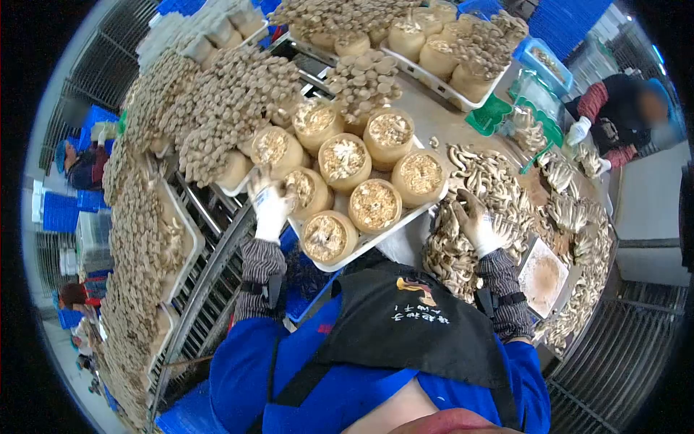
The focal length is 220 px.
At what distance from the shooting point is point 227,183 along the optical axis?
622 mm

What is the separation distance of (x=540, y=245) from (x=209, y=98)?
1181mm

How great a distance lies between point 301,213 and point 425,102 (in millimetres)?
604

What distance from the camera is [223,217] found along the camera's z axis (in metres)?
1.34

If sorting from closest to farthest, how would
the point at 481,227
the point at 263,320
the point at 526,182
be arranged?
1. the point at 263,320
2. the point at 481,227
3. the point at 526,182

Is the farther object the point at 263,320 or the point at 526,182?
the point at 526,182

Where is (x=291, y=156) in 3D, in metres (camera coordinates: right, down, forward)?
(-0.179, -0.158, 0.552)

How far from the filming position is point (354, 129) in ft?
1.96

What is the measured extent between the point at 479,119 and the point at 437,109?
0.17m

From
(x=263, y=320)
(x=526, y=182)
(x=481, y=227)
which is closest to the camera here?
(x=263, y=320)

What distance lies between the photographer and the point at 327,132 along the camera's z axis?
1.762ft

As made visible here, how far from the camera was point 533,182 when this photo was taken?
65.5 cm

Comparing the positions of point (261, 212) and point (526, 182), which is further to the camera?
point (526, 182)

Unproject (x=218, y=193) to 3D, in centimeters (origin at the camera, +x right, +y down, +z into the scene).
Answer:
(-57.8, -9.7, 77.2)

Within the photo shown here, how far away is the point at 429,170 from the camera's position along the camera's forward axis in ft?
1.73

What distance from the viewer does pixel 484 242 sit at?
43.1 centimetres

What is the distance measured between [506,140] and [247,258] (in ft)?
3.02

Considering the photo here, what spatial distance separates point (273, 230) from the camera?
0.44 metres

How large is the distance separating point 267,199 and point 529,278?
790mm

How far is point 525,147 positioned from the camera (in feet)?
2.10

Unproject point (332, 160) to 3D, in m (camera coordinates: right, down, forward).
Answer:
(-0.067, -0.141, 0.537)

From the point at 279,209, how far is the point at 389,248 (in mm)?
362

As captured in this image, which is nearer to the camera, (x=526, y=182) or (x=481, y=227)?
(x=481, y=227)
